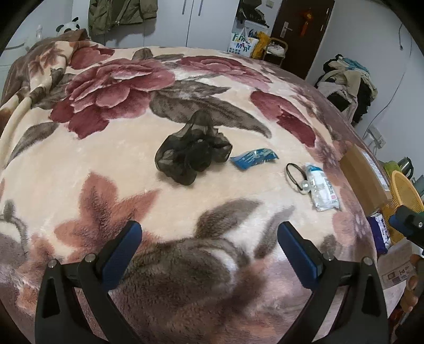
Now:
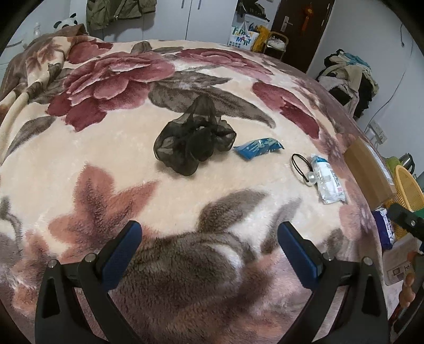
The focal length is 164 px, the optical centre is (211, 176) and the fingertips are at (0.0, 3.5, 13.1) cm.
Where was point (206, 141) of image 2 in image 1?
[203, 154]
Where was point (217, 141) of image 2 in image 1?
[215, 153]
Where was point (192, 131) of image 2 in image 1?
[191, 144]
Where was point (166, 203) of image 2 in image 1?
[166, 210]
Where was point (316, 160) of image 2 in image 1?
[310, 169]
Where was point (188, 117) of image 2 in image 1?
[187, 130]
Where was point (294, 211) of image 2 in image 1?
[287, 218]
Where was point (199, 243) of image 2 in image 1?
[196, 248]
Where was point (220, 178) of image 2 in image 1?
[217, 188]
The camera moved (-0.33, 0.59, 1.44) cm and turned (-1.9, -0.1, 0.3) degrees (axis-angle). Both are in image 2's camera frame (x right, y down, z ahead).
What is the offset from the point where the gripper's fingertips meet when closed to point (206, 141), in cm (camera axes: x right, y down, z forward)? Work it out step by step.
Match in image 1: (203, 154)
Lens distortion: small
Without the rotation = (203, 154) rotated by (1.9, 0.1, -0.3) degrees = (203, 148)
Disparity in y = 148 − 141 = 7 px, too small to triangulate
Depth by eye ≈ 19.8 cm
Right of the camera = (x − centre x) × depth / focal length = (206 − 211) × 19.8 / 164 = -0.6 cm
Down from the camera = (y − centre y) × depth / focal length = (141 − 176) × 19.8 / 164 = -4.2 cm
From the fingertips = (right, down, depth) − fingertips = (-0.6, -4.2, 19.8) − (0.0, 3.5, 13.1) = (-0.6, -7.7, 6.7) cm
Between the fingers? no
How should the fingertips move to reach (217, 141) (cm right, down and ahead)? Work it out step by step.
Match in image 1: (215, 153)
Lens distortion: small
Without the rotation = (215, 153) rotated by (1.9, 0.1, -0.3) degrees = (215, 147)
Disparity in y = 147 − 141 = 6 px, too small to triangulate
Depth by eye ≈ 21.1 cm
Right of the camera = (x − centre x) × depth / focal length = (217 − 211) × 21.1 / 164 = 0.8 cm
Down from the camera = (y − centre y) × depth / focal length = (141 − 176) × 21.1 / 164 = -4.5 cm
From the fingertips = (right, down, depth) − fingertips = (0.8, -4.5, 21.1) − (0.0, 3.5, 13.1) = (0.8, -8.0, 8.0) cm
Between the fingers? no
